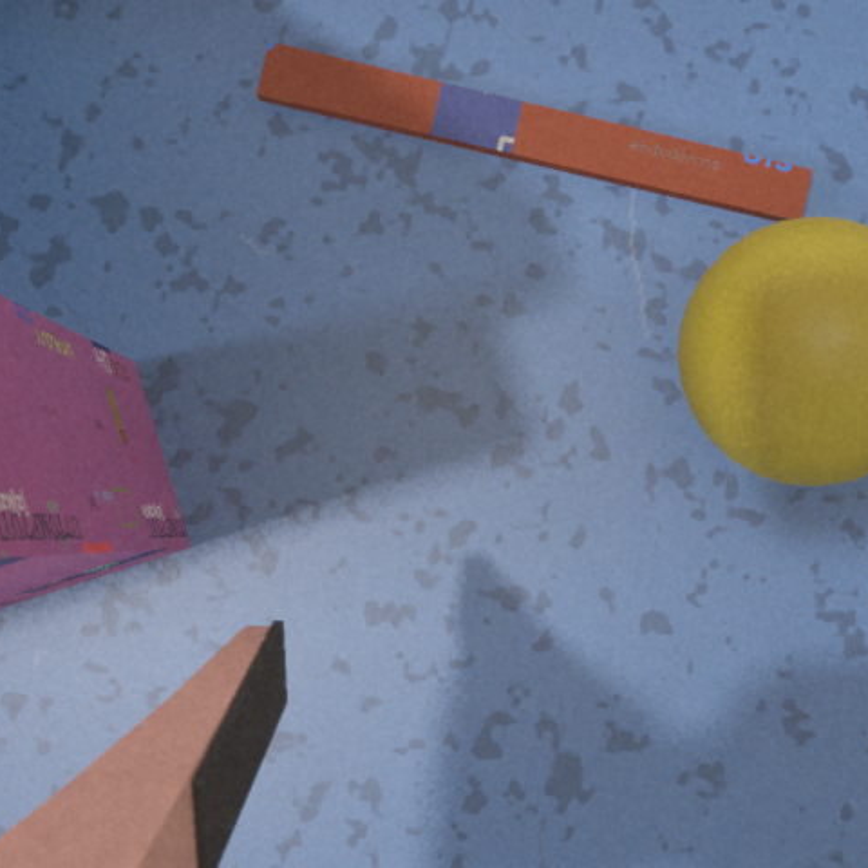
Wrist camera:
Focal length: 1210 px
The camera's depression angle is 85°.
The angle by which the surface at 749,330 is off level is 39°.
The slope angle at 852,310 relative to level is 9°.
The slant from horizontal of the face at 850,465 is 64°.
